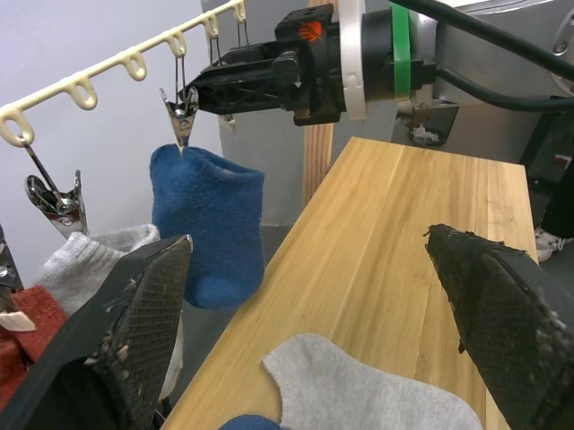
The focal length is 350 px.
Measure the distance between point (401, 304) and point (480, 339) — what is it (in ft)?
0.956

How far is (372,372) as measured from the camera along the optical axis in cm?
30.0

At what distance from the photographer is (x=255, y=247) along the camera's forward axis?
0.317 metres

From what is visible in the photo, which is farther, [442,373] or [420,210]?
[420,210]

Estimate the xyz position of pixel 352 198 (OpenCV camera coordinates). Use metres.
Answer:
(0.096, -0.023, 0.498)

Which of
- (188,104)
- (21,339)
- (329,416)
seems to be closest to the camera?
(21,339)

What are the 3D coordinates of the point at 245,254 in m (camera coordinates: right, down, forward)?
(-0.034, 0.035, 0.311)

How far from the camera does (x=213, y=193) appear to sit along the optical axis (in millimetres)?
260

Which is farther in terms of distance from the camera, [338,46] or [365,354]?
[365,354]

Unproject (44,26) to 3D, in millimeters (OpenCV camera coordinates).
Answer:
(-414, -327, 617)

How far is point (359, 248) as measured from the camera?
0.419 meters

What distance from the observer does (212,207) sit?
0.266m

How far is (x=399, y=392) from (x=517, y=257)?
254 mm

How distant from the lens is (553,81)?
0.513 ft

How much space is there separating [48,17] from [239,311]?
631mm

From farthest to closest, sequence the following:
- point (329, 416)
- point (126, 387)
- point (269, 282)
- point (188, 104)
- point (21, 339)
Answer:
point (269, 282) → point (329, 416) → point (188, 104) → point (21, 339) → point (126, 387)

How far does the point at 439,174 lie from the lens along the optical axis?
0.540 metres

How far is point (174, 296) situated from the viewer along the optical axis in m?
0.088

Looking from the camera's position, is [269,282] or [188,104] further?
[269,282]

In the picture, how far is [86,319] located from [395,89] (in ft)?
0.548

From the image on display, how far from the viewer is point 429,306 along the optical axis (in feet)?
1.153

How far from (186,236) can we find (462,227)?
42.6 centimetres

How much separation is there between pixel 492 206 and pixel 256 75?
1.363 ft
